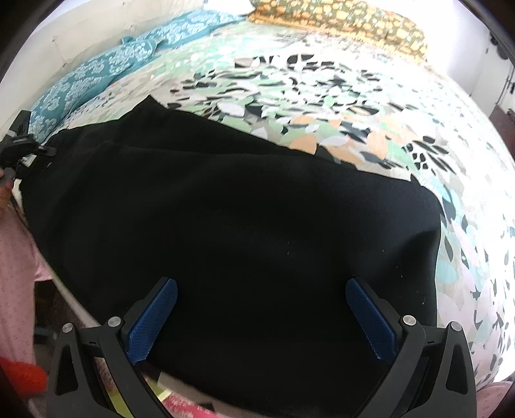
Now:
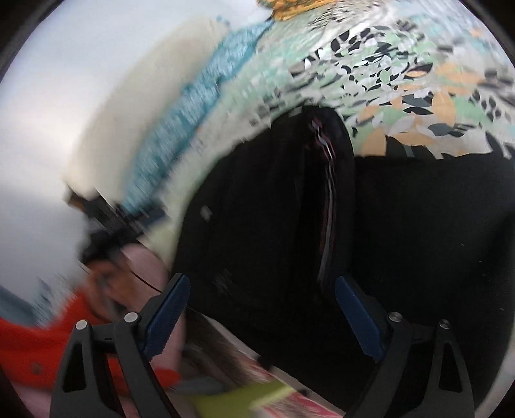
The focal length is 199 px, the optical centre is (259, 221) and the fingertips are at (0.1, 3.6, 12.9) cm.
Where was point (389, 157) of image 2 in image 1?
[319, 157]
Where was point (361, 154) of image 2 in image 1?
[288, 146]
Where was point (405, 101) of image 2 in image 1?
[343, 125]
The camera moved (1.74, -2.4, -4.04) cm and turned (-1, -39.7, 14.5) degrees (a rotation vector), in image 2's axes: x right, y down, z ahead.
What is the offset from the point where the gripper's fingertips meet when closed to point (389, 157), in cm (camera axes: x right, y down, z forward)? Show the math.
In image 1: (319, 157)
Lens distortion: too large to triangulate
Estimated depth: about 13.7 cm
Right of the camera: about 11.0 cm
Down from the camera: about -5.4 cm
From the fingertips = (right, down, depth) - fingertips = (11.0, -5.4, 13.7) - (0.1, 3.6, 12.9) = (10.9, -9.0, 0.8) cm
Would closing now pinch that exact spot? no
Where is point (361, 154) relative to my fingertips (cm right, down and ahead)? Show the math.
In image 1: (288, 146)
Lens distortion: too large to triangulate
Estimated depth: about 16.4 cm
Right of the camera: about 9.6 cm
Down from the camera: about -6.3 cm
From the fingertips = (right, down, depth) - fingertips = (9.6, -6.3, 16.4) - (0.1, 3.6, 12.9) = (9.5, -9.9, 3.5) cm
Would closing now pinch that exact spot? no
